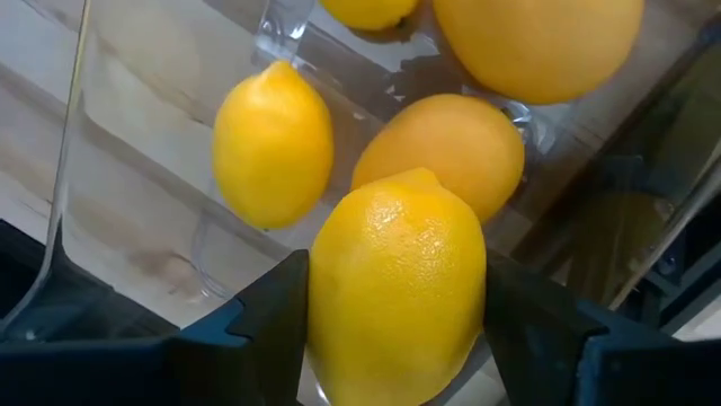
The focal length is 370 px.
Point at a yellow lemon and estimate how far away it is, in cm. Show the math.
Location: (274, 131)
Edges: (233, 89), (312, 207)
Size in the image = √((312 - 233)² + (207 - 89)²) = 142 px
Real size ≈ 5.7 cm
Distance from the camera = focal length · real size / size in the image = 370 · 5.7 / 142 = 14.9 cm
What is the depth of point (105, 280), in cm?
23.6
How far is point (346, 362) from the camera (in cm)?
8.7
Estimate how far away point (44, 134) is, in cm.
21.0
